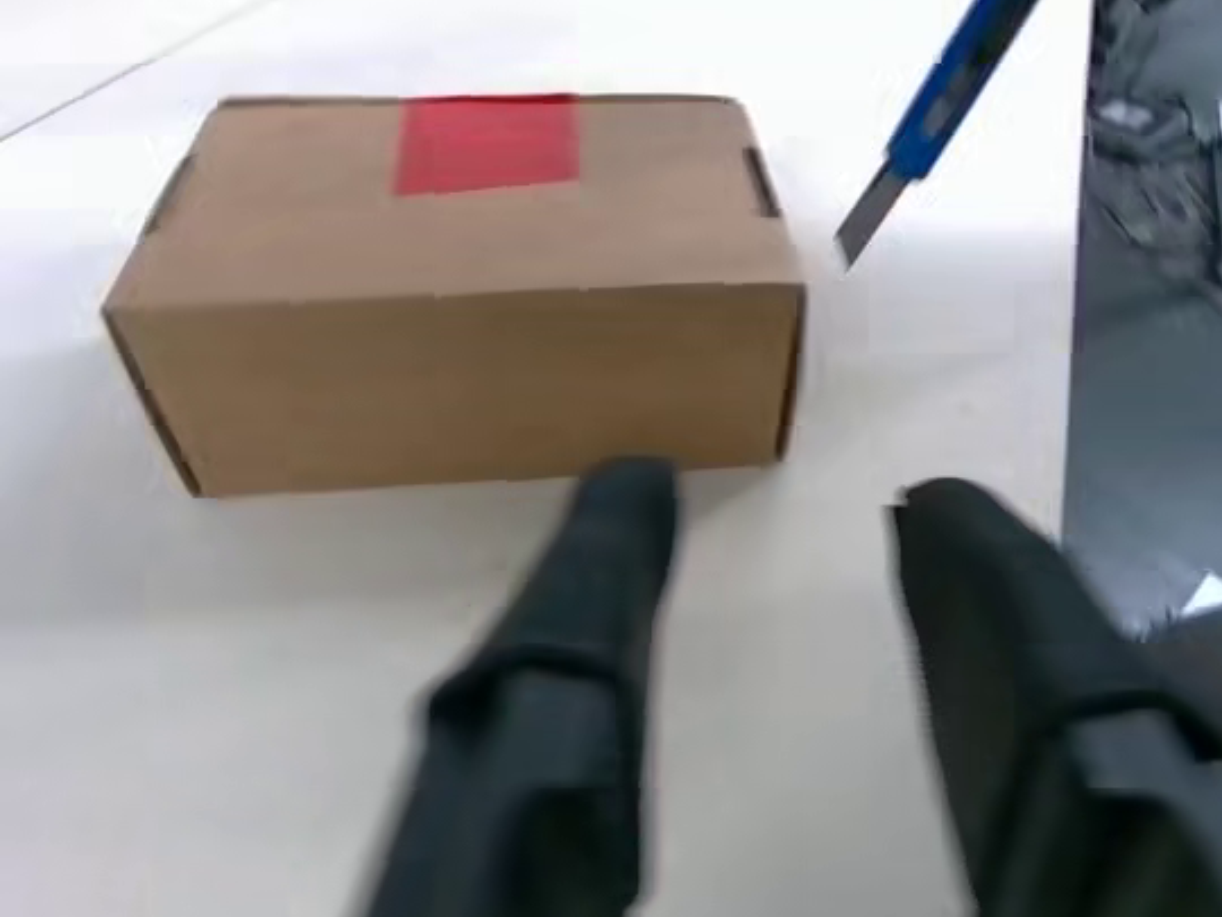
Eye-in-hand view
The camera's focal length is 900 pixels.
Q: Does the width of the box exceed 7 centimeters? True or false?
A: true
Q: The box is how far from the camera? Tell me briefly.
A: Looks like 18.8 centimeters.
